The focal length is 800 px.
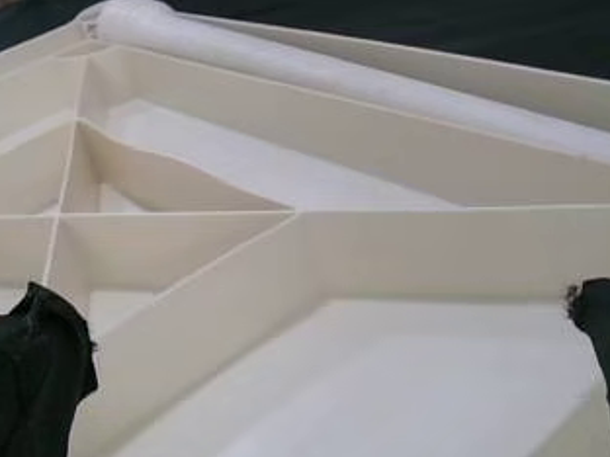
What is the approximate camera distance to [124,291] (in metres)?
0.278

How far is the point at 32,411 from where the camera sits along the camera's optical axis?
3.25 inches

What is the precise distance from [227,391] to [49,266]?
3.22 inches

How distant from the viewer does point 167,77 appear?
1.419ft

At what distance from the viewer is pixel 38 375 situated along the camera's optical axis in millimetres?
86

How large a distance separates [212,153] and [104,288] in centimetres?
10.9

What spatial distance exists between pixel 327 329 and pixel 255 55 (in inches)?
7.12

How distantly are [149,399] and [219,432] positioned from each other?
0.076 ft

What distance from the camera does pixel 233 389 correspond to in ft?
0.721

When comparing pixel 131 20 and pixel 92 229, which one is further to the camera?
pixel 131 20

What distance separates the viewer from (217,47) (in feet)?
1.314

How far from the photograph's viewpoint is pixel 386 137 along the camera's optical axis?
305 millimetres

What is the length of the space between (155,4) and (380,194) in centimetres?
25.5

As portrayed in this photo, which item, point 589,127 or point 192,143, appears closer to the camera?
point 589,127

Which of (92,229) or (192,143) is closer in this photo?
(92,229)

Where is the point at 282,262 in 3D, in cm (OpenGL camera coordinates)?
(-0.7, -1.0, -23.8)

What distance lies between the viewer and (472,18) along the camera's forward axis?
0.485 m

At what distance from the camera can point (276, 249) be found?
0.237 m

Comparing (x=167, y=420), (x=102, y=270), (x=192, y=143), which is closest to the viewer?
(x=167, y=420)

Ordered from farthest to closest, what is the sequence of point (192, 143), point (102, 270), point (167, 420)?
1. point (192, 143)
2. point (102, 270)
3. point (167, 420)

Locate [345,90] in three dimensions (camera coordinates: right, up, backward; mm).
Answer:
(16, 56, -330)

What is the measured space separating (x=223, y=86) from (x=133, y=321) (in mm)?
201

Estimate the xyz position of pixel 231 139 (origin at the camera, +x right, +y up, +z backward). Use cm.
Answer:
(-3.5, 4.2, -38.2)
